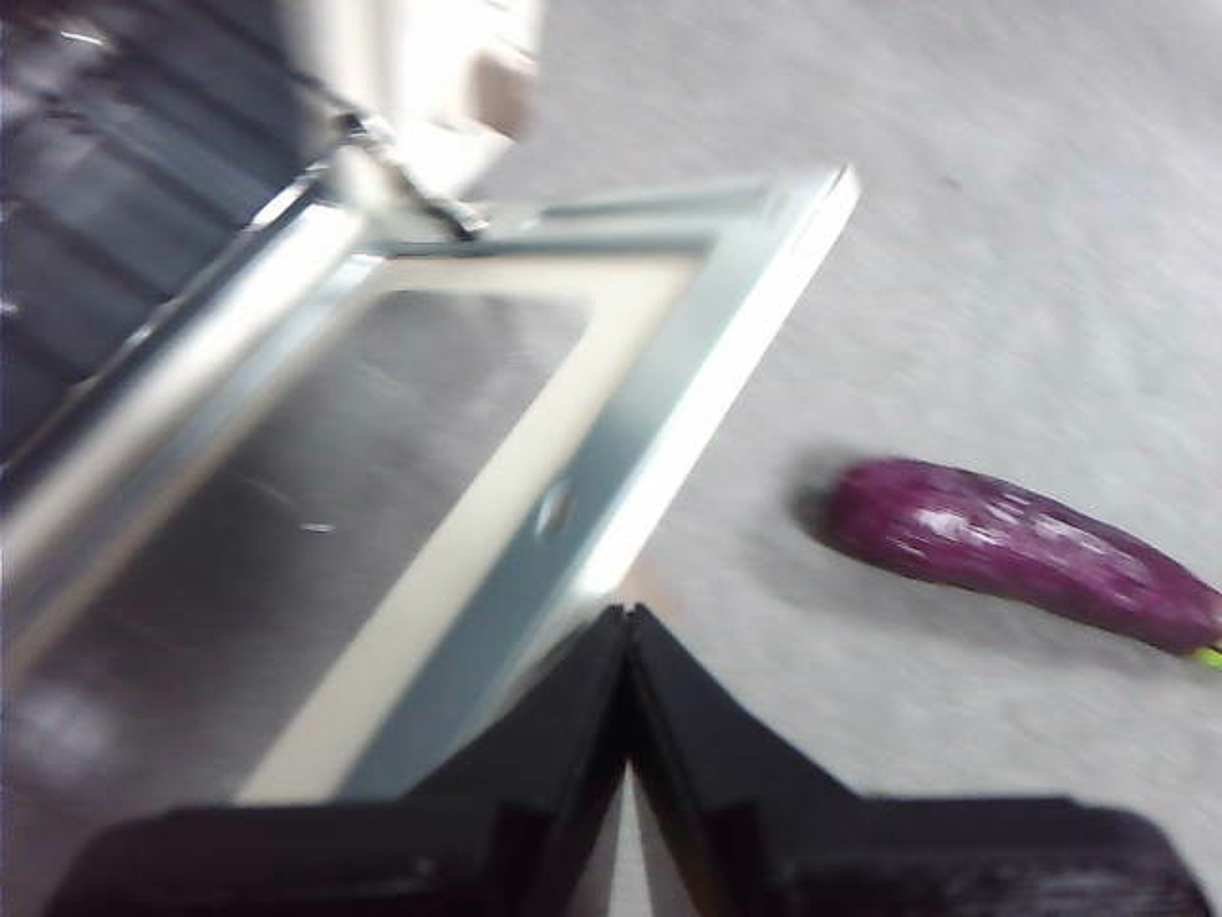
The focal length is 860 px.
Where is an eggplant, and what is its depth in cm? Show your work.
Pixel: (923, 520)
Edges: (1015, 599), (1045, 496)
Size in the image = √((1045 - 1015)² + (599 - 496)²) = 107 px
Physical size ≈ 3.6 cm
Depth = focal length × physical size / size in the image = 860 × 3.6 / 107 = 28.9 cm
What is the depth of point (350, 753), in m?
0.135
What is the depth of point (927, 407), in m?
0.336
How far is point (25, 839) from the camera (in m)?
0.235
